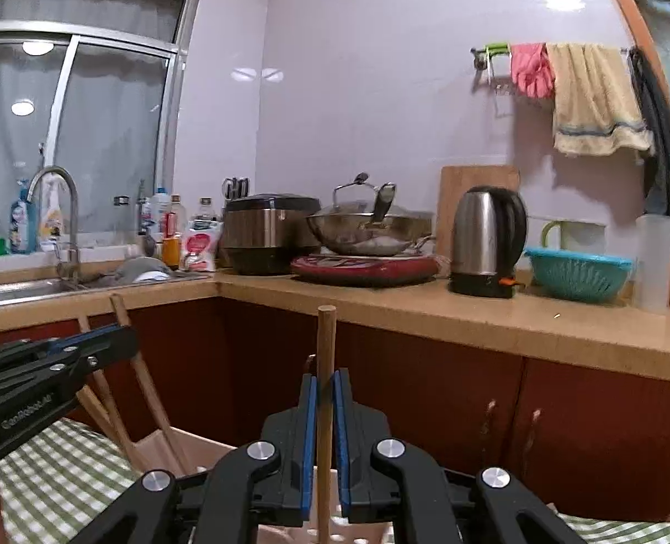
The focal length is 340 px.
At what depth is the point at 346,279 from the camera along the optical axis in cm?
74.1

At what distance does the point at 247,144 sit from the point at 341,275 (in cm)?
113.7

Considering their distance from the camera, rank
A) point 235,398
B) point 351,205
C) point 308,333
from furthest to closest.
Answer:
point 235,398, point 351,205, point 308,333

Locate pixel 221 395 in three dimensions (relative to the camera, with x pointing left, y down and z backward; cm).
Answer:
(31.4, 33.9, -85.7)

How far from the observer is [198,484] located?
0.209ft

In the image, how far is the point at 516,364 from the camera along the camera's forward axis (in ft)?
1.381

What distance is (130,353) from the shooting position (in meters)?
0.163

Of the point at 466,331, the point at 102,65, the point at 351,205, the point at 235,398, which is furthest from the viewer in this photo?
the point at 102,65

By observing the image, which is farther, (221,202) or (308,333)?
(221,202)

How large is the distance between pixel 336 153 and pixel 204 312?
0.825 meters

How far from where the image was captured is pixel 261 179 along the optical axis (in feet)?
5.167

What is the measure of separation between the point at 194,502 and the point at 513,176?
3.446 ft

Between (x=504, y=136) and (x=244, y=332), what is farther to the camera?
(x=504, y=136)

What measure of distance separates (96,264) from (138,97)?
863 millimetres

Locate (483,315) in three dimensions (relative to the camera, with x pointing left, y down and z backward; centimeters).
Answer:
(-23.2, 6.4, -48.9)

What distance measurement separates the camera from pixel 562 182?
31.60 inches

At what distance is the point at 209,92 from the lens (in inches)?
53.21

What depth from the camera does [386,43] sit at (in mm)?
1115

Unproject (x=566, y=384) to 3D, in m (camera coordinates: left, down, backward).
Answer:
(-0.325, 0.148, -0.371)

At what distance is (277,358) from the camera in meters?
0.728

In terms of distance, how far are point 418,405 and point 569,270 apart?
1.421ft

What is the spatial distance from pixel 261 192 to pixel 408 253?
94.9 cm

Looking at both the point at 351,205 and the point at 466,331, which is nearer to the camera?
the point at 466,331
